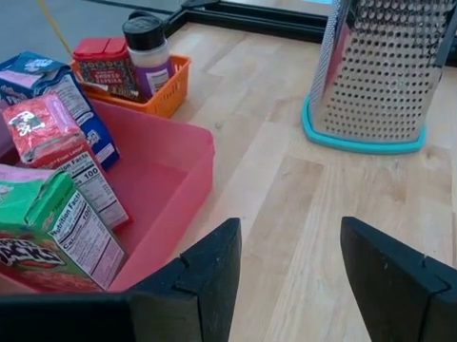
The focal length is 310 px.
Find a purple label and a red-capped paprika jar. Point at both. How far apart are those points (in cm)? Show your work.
Purple label: at (153, 76), depth ≈ 37.7 cm
Red-capped paprika jar: at (100, 55), depth ≈ 36.9 cm
Difference in the image plane ≈ 6.7 cm
Depth difference = 37.7 − 36.9 = 0.8 cm
Total distance = √(difference in the image plane² + depth difference²) = √(6.7² + 0.8²) = 6.7 cm
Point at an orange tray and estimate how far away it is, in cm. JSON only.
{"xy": [161, 105], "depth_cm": 38.2}
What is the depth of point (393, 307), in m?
0.071
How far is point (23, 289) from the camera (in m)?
0.207
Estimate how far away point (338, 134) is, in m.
0.371
